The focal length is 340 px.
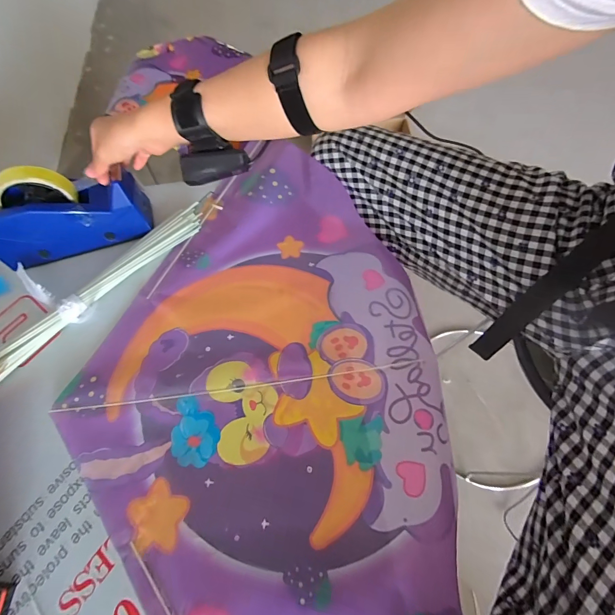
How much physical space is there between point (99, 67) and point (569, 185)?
191.8 cm

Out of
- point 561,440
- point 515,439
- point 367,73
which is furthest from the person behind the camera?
point 515,439

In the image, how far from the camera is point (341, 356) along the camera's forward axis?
41.5cm

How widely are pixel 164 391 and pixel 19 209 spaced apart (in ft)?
0.933

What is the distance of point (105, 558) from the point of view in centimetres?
33.1

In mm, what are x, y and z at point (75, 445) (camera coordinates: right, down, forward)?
(-255, 150, 364)

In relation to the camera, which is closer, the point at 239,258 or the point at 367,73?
the point at 367,73

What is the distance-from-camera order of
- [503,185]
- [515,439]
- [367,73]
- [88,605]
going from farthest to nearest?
[515,439] > [503,185] > [88,605] > [367,73]

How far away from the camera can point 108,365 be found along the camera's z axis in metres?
0.398

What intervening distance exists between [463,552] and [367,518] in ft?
1.807

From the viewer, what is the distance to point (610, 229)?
34.9cm

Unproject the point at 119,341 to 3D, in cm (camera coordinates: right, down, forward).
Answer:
(-23.8, 4.1, 41.3)

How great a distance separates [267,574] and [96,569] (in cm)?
16.3

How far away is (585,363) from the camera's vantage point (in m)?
0.366

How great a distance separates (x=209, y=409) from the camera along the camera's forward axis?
1.265 feet

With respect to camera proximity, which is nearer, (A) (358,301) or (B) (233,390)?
(B) (233,390)

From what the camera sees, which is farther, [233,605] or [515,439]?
[515,439]

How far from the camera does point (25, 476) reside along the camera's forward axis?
1.170 feet

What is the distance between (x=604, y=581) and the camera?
1.002 feet

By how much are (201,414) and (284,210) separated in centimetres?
30.1

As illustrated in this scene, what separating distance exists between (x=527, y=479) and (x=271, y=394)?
2.164 feet

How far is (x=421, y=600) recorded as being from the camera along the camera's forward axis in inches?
13.14

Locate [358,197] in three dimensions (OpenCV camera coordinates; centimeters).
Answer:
(7.1, -16.1, 48.6)
